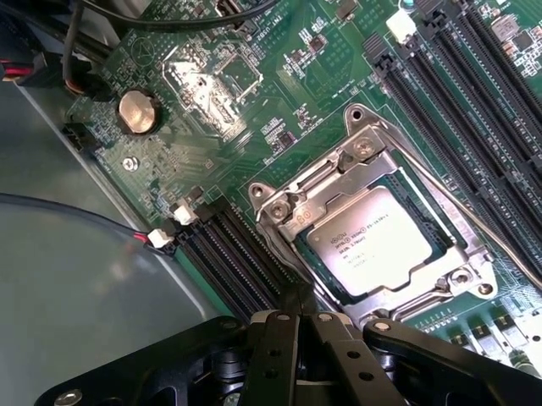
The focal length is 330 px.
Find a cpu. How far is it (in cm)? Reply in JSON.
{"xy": [378, 239], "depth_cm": 14.5}
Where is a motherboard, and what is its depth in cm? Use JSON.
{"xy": [212, 94], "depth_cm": 15.4}
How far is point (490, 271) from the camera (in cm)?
14.2
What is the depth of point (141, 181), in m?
0.18
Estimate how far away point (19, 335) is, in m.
0.11
